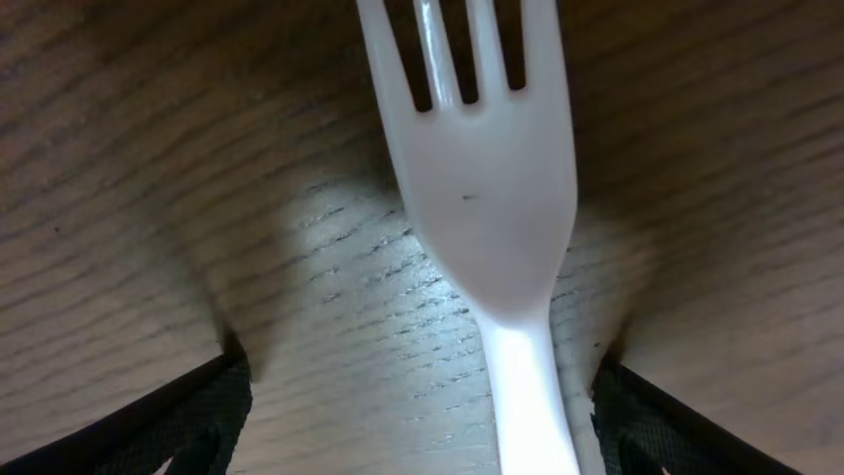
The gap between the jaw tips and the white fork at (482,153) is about 2.3 in.
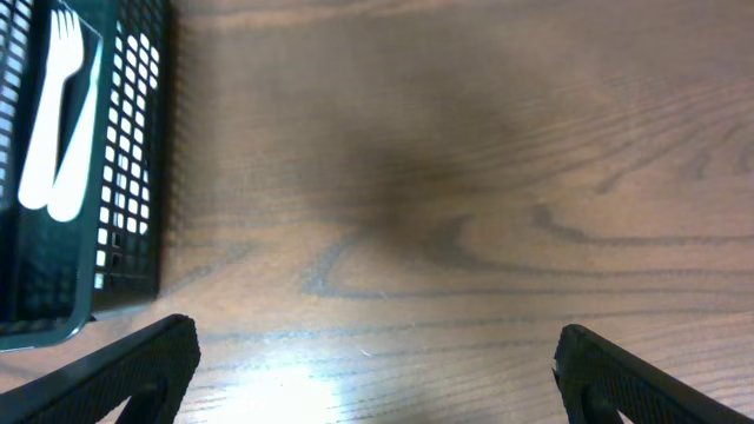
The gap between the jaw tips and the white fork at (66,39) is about 14.7 in.
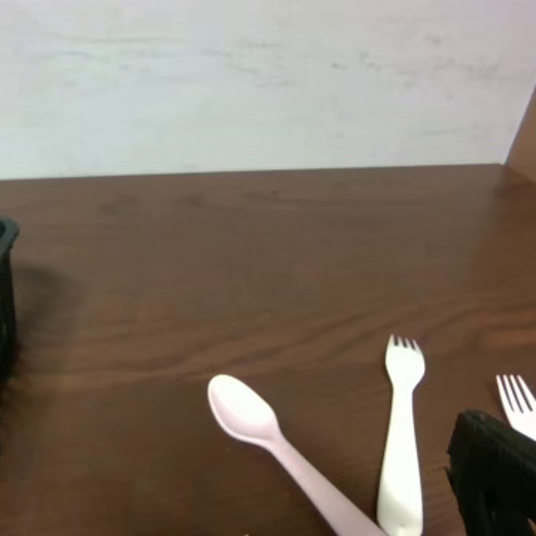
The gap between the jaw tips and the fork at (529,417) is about 11.3 in.
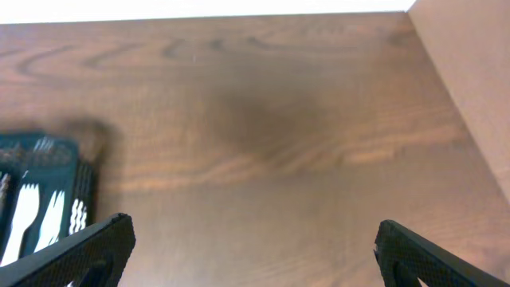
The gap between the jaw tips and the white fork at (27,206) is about 16.2 in.
